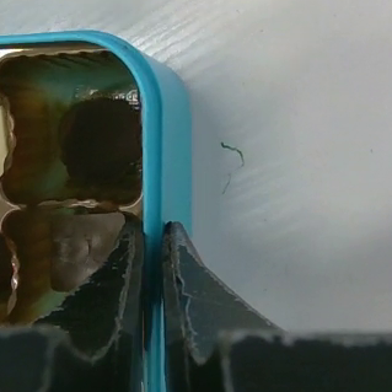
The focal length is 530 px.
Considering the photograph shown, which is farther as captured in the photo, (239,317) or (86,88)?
(86,88)

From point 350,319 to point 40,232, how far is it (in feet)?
0.36

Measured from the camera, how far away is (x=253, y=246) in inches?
7.51

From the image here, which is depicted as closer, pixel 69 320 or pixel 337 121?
pixel 69 320

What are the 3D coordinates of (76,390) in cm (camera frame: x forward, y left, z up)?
(3.9, 0.9, -1.4)

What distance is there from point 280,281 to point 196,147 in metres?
0.06

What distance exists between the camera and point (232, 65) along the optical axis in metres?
0.18

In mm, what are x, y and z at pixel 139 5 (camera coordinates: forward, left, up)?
(186, 20, 68)

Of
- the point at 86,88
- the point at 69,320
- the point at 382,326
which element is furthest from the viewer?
the point at 382,326

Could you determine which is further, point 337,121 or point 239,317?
point 337,121

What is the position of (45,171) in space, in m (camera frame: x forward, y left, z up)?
(0.168, 0.049, 0.008)

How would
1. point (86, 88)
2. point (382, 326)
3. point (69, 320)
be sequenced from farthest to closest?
point (382, 326)
point (86, 88)
point (69, 320)

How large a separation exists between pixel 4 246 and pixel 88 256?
0.03 metres

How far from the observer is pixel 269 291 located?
0.19 meters

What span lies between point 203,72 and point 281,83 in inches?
1.08

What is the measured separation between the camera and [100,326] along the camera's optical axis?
0.254 feet

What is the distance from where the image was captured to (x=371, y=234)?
0.606 feet

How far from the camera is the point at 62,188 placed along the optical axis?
0.559 ft

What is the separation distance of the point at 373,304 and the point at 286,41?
0.310 ft

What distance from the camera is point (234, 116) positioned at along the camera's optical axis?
18.6 centimetres

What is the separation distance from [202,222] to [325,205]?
1.69 inches

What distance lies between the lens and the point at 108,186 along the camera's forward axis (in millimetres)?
172

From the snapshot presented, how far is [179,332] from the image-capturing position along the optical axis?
7.7cm
